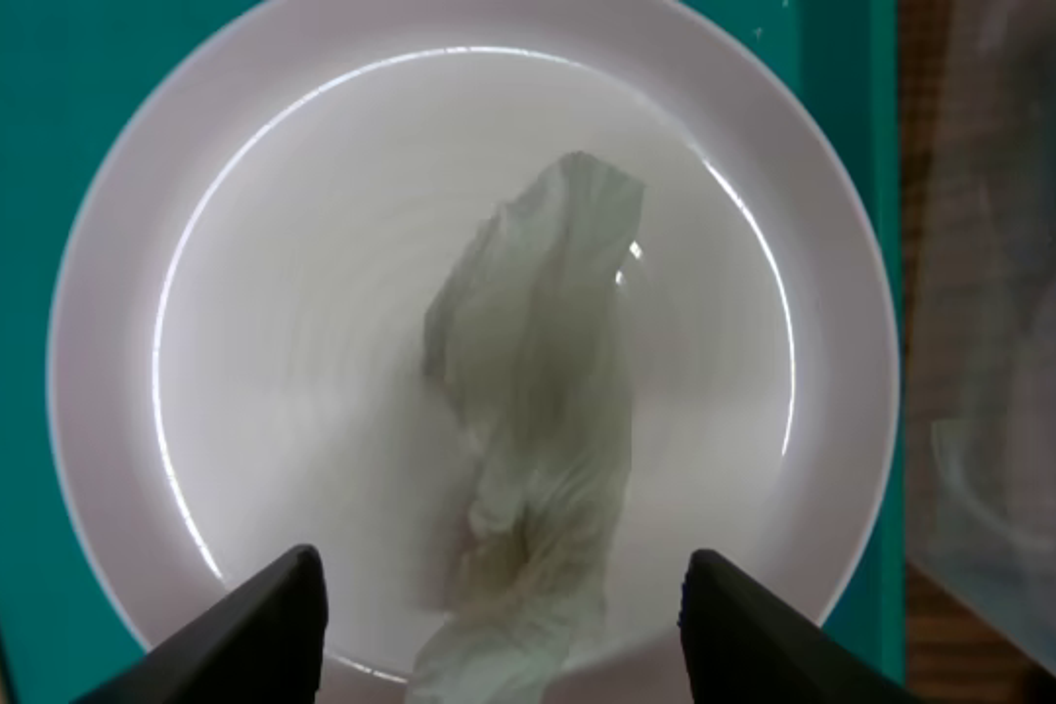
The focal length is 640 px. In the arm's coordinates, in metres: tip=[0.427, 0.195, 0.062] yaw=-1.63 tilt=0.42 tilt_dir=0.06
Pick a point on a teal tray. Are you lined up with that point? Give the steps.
Teal tray: at (18, 77)
Where the gripper would land: (513, 500)
Offset right in the picture ≈ -0.134 m
Offset up in the picture ≈ 0.106 m
Picture right, in the arm's axes = (cos(yaw), sin(yaw)) = (cos(-1.63), sin(-1.63)) = (-0.059, -0.998)
Picture up, in the arm's axes = (-sin(yaw), cos(yaw)) = (0.998, -0.059)
Move = offset right × picture right + offset up × picture up = -0.134 × (-0.059, -0.998) + 0.106 × (0.998, -0.059) = (0.114, 0.127) m
Goal = tip + move = (0.427, 0.195) + (0.114, 0.127) = (0.541, 0.322) m
Length of the move = √(0.114² + 0.127²) = 0.171 m
Lined up (within 0.02 m)? 0.171 ≥ 0.02, so no
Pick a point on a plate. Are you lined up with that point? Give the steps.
Plate: at (313, 165)
Where the gripper would land: (513, 500)
Offset right in the picture ≈ -0.048 m
Offset up in the picture ≈ 0.077 m
Picture right, in the arm's axes = (cos(yaw), sin(yaw)) = (cos(-1.63), sin(-1.63)) = (-0.059, -0.998)
Picture up, in the arm's axes = (-sin(yaw), cos(yaw)) = (0.998, -0.059)
Move = offset right × picture right + offset up × picture up = -0.048 × (-0.059, -0.998) + 0.077 × (0.998, -0.059) = (0.080, 0.043) m
Goal = tip + move = (0.427, 0.195) + (0.080, 0.043) = (0.507, 0.238) m
Length of the move = √(0.080² + 0.043²) = 0.091 m
Lined up (within 0.02 m)? 0.091 ≥ 0.02, so no
